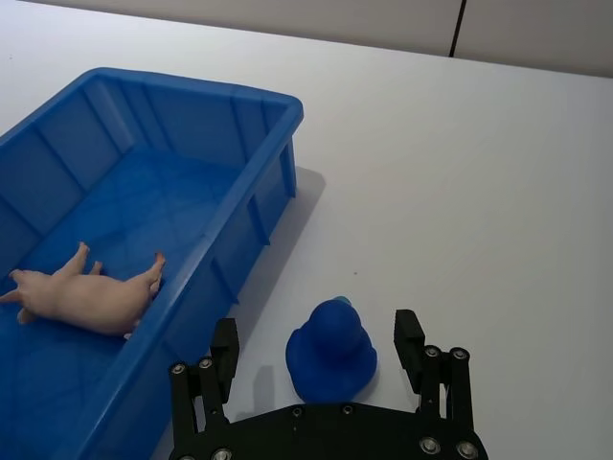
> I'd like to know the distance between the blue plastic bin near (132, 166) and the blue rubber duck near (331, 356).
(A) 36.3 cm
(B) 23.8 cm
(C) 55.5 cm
B
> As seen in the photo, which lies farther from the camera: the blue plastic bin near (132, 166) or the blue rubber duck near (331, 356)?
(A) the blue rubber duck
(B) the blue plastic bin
B
